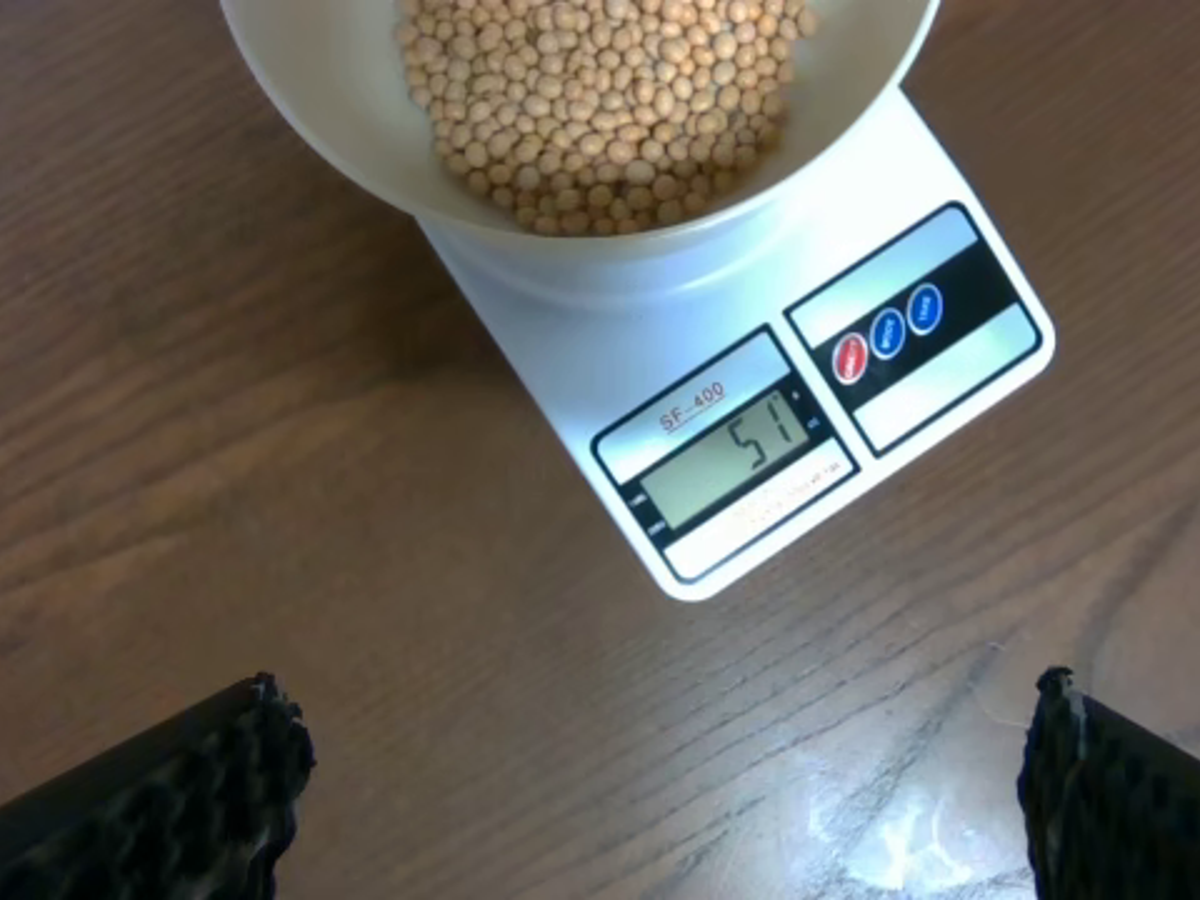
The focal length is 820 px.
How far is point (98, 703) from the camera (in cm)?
26.4
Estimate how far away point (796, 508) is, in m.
0.25
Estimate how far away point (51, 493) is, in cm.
26.9
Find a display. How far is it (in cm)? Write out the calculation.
Position in the image: (751, 441)
Endpoints: (655, 506), (792, 415)
Apparent size = √((792 − 655)² + (506 − 415)²) = 164 px
Physical size ≈ 5.1 cm
Depth = focal length × physical size / apparent size = 820 × 5.1 / 164 = 25.5 cm
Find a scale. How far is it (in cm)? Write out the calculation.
Position in the image: (746, 391)
Endpoints: (550, 420), (949, 158)
Apparent size = √((949 − 550)² + (420 − 158)²) = 477 px
Physical size ≈ 15.1 cm
Depth = focal length × physical size / apparent size = 820 × 15.1 / 477 = 26.0 cm
